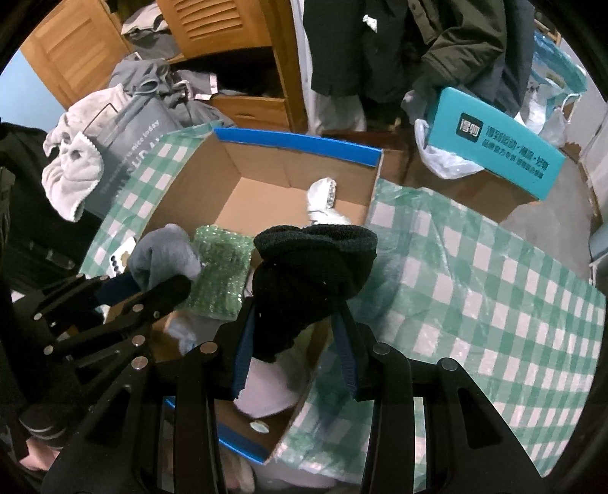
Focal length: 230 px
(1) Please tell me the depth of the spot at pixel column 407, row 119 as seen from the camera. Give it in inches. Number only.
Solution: 26.7
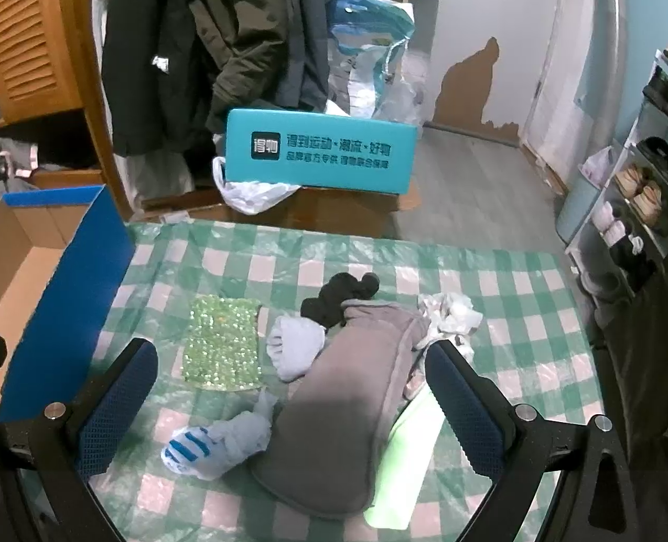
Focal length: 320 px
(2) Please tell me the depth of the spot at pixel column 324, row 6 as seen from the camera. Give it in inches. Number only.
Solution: 15.5
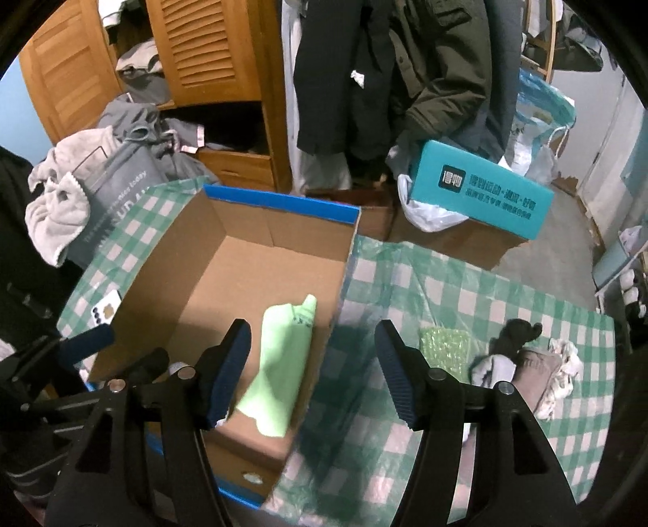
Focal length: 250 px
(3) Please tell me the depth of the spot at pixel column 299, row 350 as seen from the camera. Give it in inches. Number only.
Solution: 11.3
